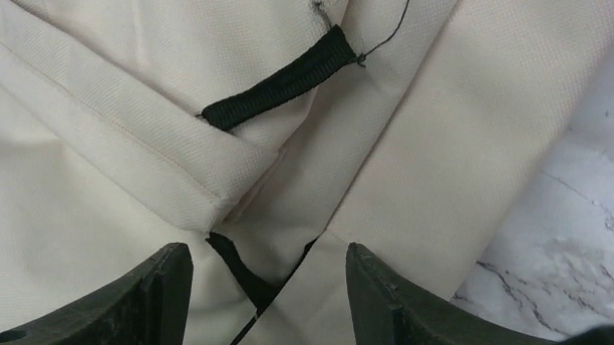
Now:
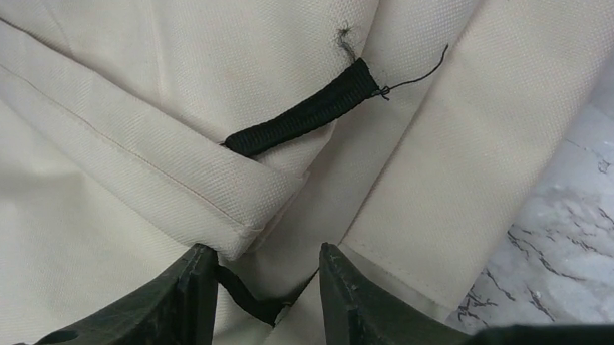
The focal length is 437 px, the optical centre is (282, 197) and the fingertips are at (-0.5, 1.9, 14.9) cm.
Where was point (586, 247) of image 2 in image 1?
[583, 304]
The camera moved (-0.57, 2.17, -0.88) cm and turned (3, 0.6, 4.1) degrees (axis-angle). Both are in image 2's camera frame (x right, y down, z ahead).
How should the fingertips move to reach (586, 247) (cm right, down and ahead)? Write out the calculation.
Match in image 1: (583, 304)
Lens distortion: small
Without the rotation = (583, 304) rotated by (-3, -0.6, -4.1) degrees = (588, 306)
Shift in y = 306 - 247 = 59 px
Pixels from centre = 306 - 197 = 109 px
Depth = (focal length * move down - pixels from centre * move ahead) / shift = (437 * 2.17 - 109 * (-0.88)) / 59 = (948.29 - (-95.92)) / 59 = 1044.21 / 59 = 17.7 cm
Right of the camera: about 12.5 cm
Down from the camera: about 2.0 cm
From the fingertips = (right, down, depth) - fingertips = (12.5, 2.0, 17.7) - (-0.5, 1.9, 14.9) = (13.0, 0.1, 2.8) cm
Would the fingertips close on that exact spot? no
